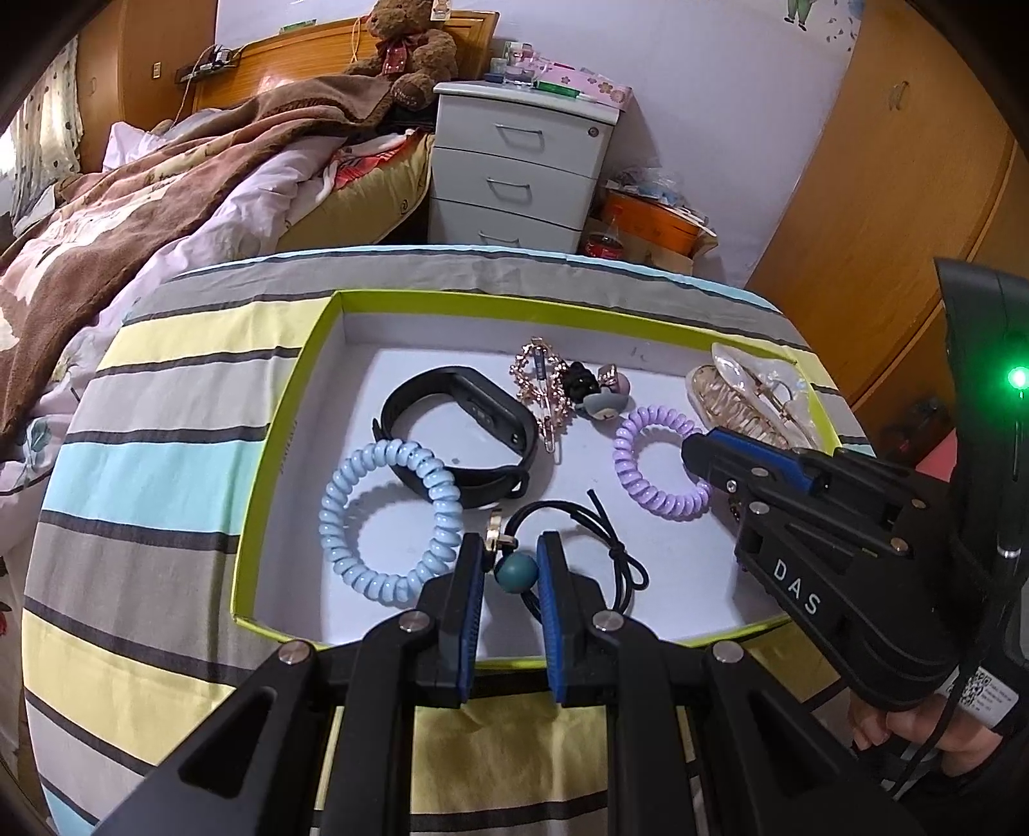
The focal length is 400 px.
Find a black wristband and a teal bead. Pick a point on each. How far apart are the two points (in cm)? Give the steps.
Black wristband: at (494, 410), depth ~ 15.8 cm
Teal bead: at (516, 573), depth ~ 12.0 cm
Difference across the image ~ 5.5 cm
Depth difference = 15.8 - 12.0 = 3.8 cm
Total distance = sqrt(difference across the image**2 + depth difference**2) = sqrt(5.5**2 + 3.8**2) = 6.7 cm
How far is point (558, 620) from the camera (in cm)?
8.0
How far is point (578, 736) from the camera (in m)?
0.11
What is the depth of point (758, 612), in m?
0.14
